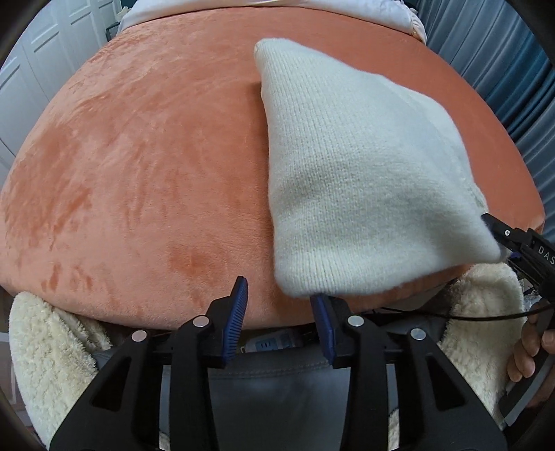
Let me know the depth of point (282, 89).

5.6 in

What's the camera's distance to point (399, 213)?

4.1 in

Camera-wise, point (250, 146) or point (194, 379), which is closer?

Point (194, 379)

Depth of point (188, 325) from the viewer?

2.8 in

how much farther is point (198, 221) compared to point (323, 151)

2.0 in

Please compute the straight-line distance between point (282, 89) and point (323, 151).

2.9 in

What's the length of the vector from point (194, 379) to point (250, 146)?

7.7 in

